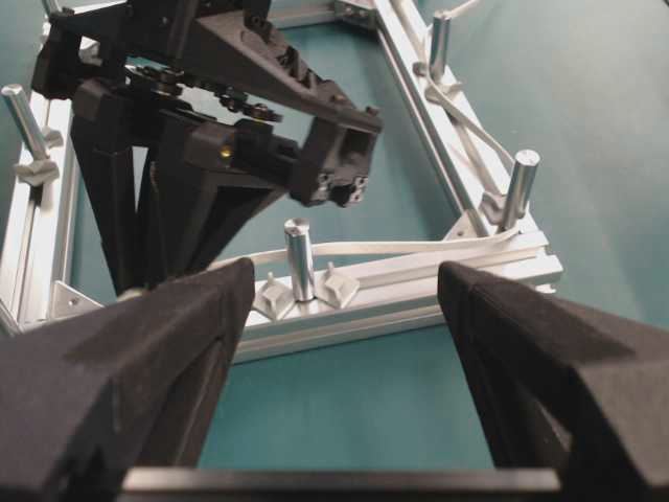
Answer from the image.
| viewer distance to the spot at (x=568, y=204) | 0.43 m |
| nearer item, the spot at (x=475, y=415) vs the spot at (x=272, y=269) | The spot at (x=475, y=415) |
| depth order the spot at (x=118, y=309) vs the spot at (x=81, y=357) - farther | The spot at (x=118, y=309) |
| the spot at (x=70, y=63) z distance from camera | 0.25 m |
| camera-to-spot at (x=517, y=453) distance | 0.12 m |
